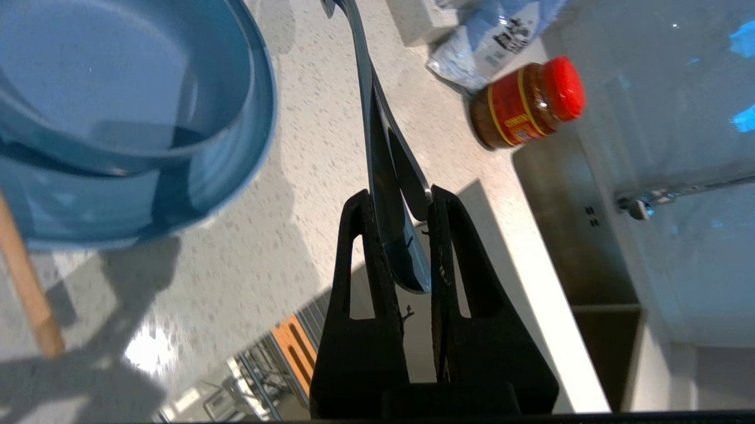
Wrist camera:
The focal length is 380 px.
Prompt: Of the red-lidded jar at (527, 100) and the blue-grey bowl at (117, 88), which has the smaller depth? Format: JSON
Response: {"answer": "blue-grey bowl"}

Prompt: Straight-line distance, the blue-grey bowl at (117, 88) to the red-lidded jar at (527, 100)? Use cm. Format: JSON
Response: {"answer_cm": 36.3}

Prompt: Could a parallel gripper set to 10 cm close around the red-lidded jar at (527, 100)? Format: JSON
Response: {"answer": true}

